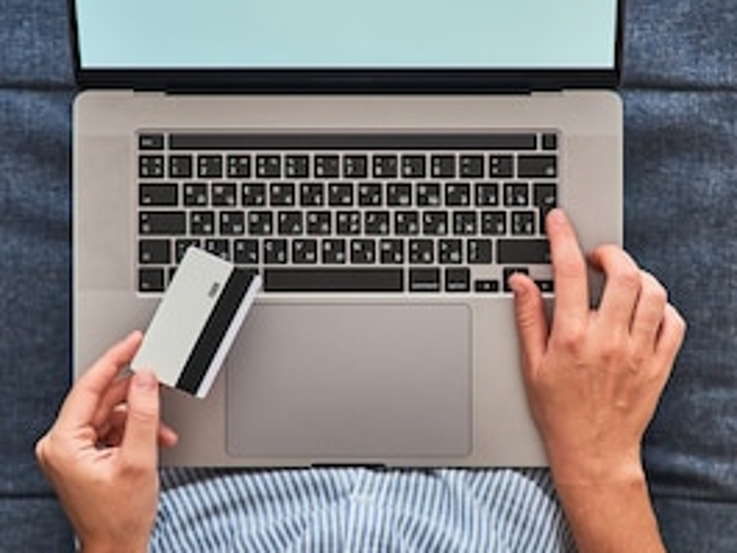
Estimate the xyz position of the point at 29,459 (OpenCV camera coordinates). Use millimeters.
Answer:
(-307, 166, 1298)

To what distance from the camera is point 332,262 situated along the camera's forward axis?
46.3 inches

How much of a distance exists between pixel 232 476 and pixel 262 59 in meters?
0.35

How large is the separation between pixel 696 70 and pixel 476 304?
1.03 feet

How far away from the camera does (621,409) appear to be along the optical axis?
1.15m

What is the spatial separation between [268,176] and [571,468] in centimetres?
35

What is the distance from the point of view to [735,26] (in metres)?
1.27

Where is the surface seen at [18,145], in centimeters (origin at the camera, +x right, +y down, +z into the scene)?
(-32, -12, 131)

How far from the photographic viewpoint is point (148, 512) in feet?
3.66

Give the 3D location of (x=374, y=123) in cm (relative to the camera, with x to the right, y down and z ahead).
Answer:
(0, -13, 117)

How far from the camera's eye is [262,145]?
117 cm

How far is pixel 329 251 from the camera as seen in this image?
3.85 ft

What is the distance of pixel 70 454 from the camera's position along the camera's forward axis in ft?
3.57

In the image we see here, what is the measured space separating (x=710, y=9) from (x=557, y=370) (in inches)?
14.9

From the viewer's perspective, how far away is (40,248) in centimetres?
131

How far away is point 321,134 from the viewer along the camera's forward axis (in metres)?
1.17

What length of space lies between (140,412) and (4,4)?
444 millimetres

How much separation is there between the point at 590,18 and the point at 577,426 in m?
0.33
